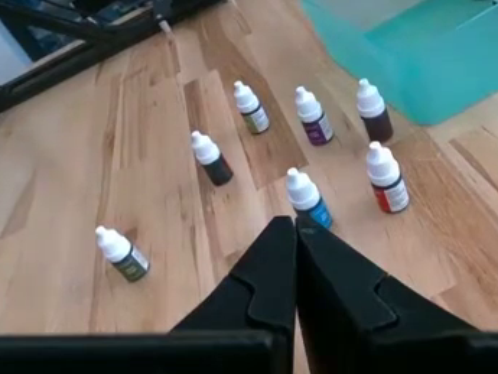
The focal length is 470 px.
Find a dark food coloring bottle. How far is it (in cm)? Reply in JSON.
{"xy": [208, 155], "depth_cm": 36.1}
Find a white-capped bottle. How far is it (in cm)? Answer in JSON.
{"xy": [250, 107], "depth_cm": 39.4}
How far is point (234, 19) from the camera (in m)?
0.640
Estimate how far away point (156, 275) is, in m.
0.330
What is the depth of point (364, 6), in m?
0.464
